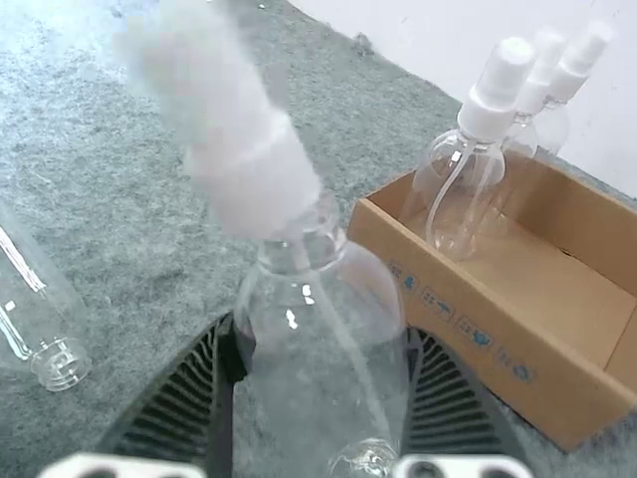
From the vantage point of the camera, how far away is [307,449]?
0.125 meters

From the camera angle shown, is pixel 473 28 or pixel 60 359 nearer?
pixel 60 359

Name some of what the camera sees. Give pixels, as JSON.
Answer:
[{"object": "uncapped clear bottle", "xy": [35, 340]}]

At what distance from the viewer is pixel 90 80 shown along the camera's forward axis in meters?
0.391

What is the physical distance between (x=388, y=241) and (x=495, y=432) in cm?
17.3

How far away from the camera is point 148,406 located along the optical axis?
0.295 feet

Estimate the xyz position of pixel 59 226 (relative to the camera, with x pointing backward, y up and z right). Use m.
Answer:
(-0.278, 0.009, -0.166)

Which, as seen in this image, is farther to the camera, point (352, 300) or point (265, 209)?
point (352, 300)

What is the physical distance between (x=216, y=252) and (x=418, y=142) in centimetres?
25.6

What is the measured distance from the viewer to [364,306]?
102 millimetres

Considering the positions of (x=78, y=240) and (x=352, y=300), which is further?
(x=78, y=240)

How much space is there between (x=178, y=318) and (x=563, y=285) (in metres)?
0.274

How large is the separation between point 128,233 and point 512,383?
24.0 cm

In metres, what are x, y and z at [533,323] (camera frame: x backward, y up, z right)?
(-0.214, -0.039, 0.098)

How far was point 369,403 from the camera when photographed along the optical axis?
11.3cm

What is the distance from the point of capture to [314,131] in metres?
0.436

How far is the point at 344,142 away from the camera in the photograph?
43.1 centimetres

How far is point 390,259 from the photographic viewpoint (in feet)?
0.844
